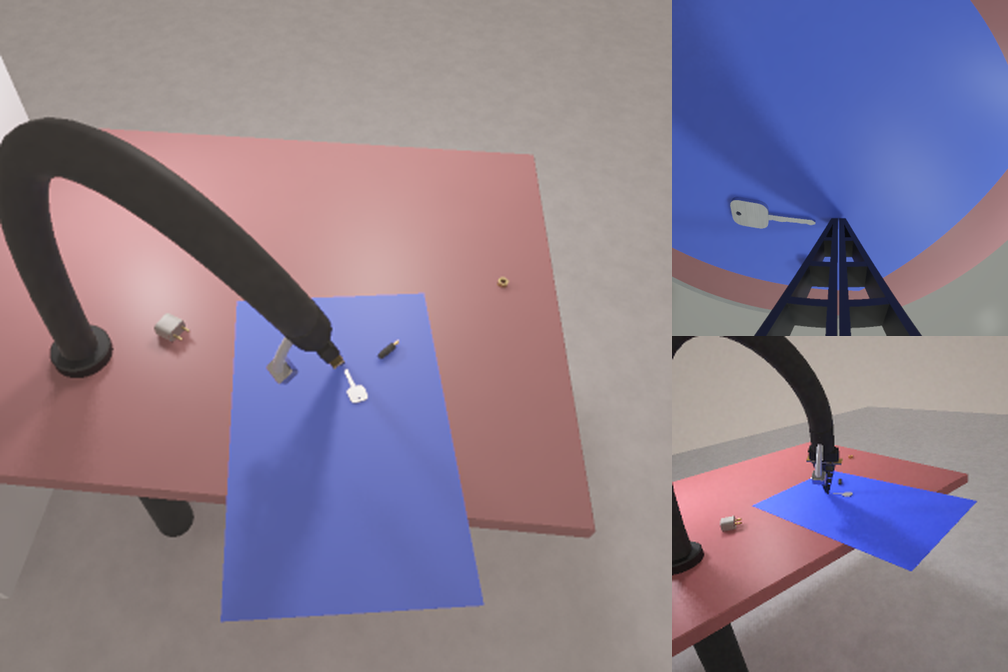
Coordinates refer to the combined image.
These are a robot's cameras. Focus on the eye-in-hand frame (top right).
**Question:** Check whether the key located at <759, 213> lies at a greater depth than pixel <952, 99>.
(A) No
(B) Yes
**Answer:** (B)

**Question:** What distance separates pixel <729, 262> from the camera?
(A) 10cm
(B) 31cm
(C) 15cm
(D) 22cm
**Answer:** (C)

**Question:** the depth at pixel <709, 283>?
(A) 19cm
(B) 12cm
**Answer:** (A)

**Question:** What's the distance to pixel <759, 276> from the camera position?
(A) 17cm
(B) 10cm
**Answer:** (A)

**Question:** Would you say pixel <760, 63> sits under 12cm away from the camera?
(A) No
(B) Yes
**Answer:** (B)

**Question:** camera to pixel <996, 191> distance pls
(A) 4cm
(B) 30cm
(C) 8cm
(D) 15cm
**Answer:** (D)

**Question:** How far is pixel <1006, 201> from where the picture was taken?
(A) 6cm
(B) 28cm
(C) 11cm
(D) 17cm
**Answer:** (D)

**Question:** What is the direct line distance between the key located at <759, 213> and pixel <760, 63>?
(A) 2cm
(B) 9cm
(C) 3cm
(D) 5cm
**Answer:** (B)

